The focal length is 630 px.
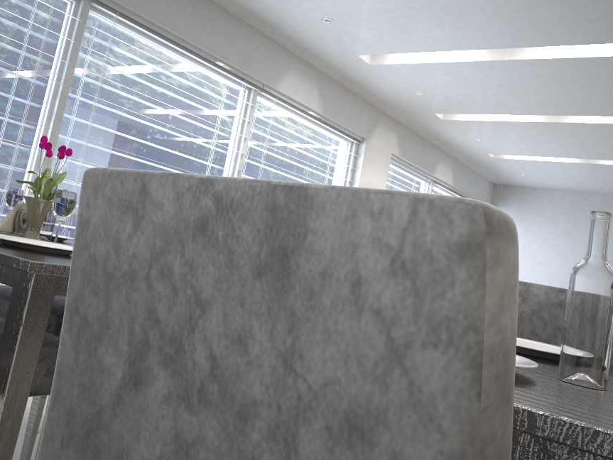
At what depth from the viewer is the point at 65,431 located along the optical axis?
52 cm

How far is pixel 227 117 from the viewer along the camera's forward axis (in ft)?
16.8

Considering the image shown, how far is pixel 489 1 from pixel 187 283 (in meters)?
3.87

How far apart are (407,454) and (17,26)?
3877 millimetres

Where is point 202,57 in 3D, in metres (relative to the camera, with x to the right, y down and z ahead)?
(-0.79, -1.32, 4.68)

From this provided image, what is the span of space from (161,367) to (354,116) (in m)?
6.14

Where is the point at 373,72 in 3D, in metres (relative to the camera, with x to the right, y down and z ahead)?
(0.61, -1.43, 5.59)

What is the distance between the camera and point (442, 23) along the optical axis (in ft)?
14.0

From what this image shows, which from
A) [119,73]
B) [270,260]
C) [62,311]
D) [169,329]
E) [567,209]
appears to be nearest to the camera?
[270,260]

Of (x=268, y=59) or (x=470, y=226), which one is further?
(x=268, y=59)

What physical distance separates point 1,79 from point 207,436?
366cm

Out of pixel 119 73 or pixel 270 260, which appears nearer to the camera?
pixel 270 260

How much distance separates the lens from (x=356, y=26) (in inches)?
181

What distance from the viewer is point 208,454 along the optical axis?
0.42 meters

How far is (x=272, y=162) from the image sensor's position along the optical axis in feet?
18.6

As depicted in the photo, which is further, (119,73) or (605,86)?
(605,86)

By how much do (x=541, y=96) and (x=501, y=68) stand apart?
2.36ft

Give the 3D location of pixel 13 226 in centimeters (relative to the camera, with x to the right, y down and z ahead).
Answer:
(-78, -1, 166)

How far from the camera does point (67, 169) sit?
396cm

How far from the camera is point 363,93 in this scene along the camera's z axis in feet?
20.8

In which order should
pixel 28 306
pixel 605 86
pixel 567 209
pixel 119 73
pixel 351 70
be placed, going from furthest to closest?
pixel 567 209
pixel 351 70
pixel 605 86
pixel 119 73
pixel 28 306

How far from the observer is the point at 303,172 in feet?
20.0

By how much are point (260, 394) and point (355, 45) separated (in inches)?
193
